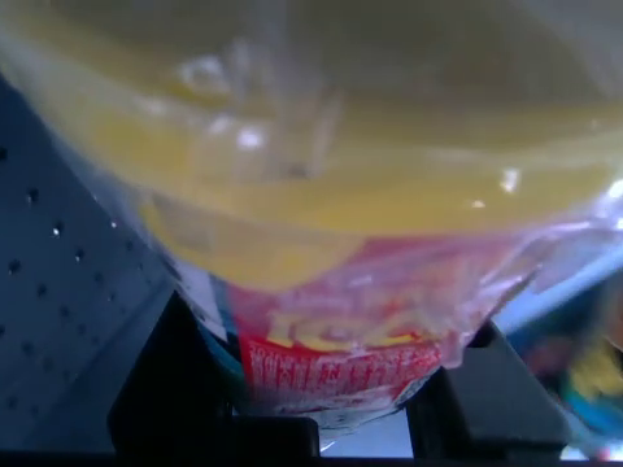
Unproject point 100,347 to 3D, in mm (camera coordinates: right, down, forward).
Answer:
(-138, 74, 264)

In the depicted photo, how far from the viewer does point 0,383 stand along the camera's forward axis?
0.197 meters

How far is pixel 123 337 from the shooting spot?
0.909 feet

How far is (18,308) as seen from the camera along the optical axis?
0.606 feet

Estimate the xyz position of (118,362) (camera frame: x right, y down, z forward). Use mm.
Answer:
(-128, 86, 270)

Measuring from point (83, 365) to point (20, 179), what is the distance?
15.1 centimetres

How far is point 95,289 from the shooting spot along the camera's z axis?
0.756 ft

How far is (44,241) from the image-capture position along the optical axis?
0.180m

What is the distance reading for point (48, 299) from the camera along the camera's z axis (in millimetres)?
199

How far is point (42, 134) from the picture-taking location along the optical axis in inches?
6.10

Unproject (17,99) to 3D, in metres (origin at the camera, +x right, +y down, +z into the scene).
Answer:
(-0.103, -0.047, 0.140)

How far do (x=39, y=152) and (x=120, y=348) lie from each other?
6.34 inches

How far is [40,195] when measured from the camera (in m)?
0.167

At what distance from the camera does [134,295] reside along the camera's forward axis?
0.886ft

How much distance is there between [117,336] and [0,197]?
0.490 ft
